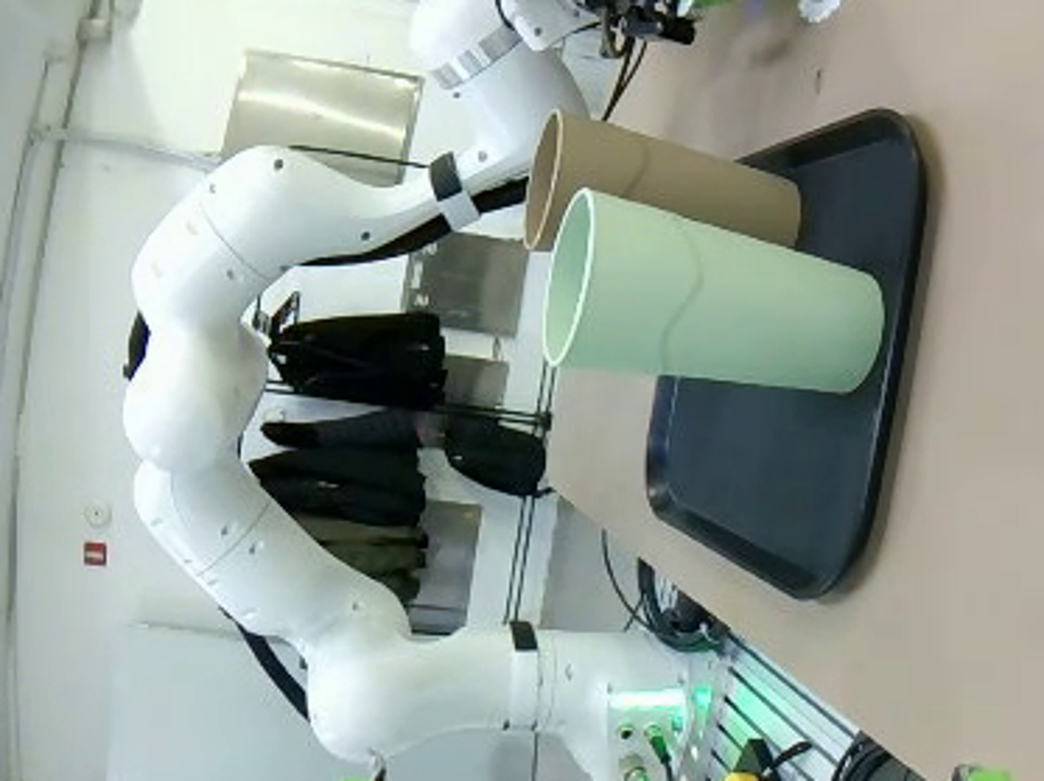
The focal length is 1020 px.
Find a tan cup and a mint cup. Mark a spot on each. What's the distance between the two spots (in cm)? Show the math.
Tan cup: pixel (580, 152), depth ≈ 54.5 cm
Mint cup: pixel (656, 292), depth ≈ 45.3 cm
Offset in the image plane ≈ 11.1 cm
Depth offset = 54.5 - 45.3 = 9.2 cm
Distance = sqrt(offset in the image plane^2 + depth offset^2) = sqrt(11.1^2 + 9.2^2) = 14.4 cm
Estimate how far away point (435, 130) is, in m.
4.286
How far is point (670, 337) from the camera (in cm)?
46.7
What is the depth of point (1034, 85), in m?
0.396
